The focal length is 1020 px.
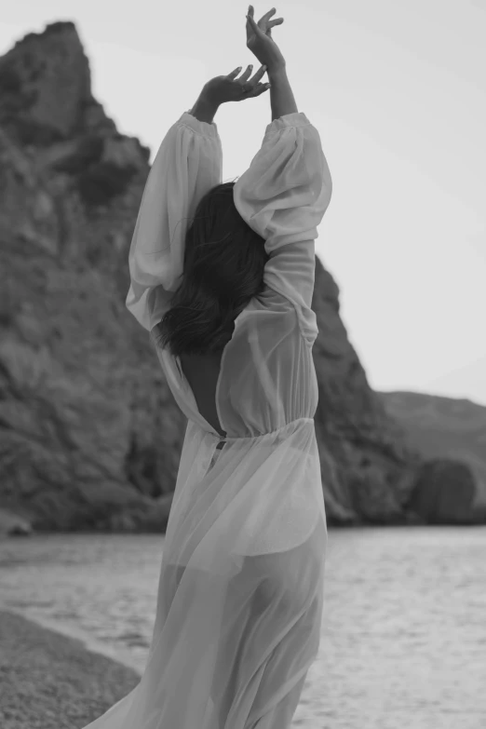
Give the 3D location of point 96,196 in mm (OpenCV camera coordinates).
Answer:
(-10733, -12266, 74875)

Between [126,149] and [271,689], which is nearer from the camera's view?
[271,689]

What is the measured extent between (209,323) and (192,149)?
0.63 meters

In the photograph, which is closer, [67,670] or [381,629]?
[67,670]

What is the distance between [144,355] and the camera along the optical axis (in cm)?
6056

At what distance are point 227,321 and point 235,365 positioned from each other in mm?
123

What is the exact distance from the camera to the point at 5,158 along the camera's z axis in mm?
56312

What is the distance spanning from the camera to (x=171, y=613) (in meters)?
2.76

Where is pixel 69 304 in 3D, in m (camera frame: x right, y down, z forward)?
(-9.52, -3.27, 56.09)

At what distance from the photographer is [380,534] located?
54844mm

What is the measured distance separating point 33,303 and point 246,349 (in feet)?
172

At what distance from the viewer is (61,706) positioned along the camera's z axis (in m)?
6.14

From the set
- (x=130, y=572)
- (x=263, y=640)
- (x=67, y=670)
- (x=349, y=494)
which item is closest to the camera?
(x=263, y=640)

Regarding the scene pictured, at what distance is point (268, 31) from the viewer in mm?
3111

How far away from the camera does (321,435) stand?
7344 centimetres

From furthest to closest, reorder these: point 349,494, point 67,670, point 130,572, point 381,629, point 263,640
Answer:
point 349,494
point 130,572
point 381,629
point 67,670
point 263,640

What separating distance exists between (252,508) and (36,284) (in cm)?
5350

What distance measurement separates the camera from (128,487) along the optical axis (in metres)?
49.5

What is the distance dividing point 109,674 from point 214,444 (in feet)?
17.2

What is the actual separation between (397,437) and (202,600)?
2990 inches

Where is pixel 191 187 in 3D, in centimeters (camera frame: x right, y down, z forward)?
(-16, -54, 310)

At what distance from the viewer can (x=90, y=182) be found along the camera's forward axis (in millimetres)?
75125

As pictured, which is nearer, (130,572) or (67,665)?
(67,665)
